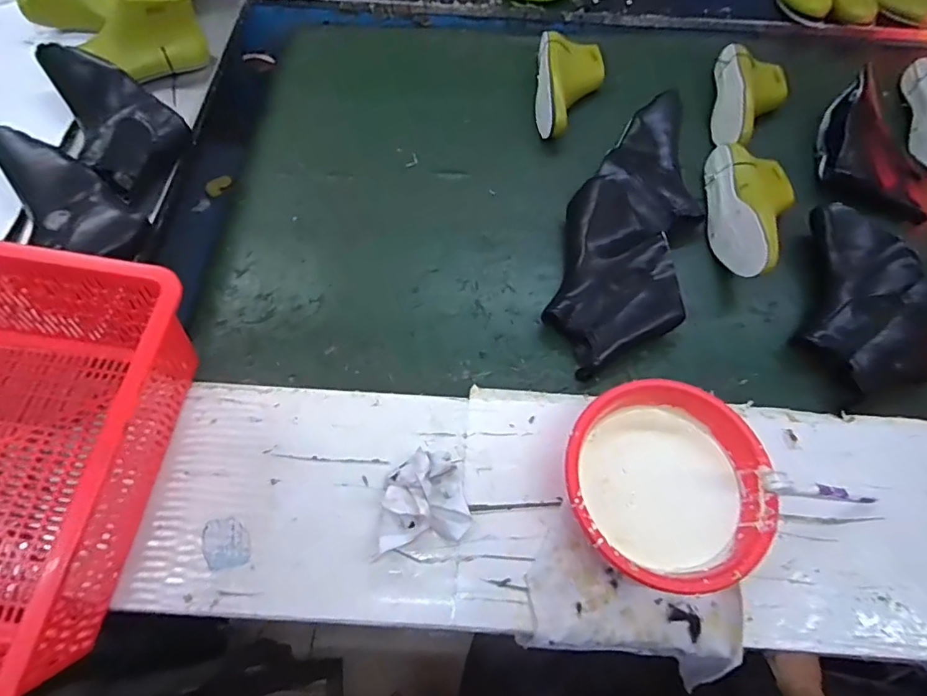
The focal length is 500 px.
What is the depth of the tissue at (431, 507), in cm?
50.1
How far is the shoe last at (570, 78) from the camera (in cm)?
80.9
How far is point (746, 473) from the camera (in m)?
0.457
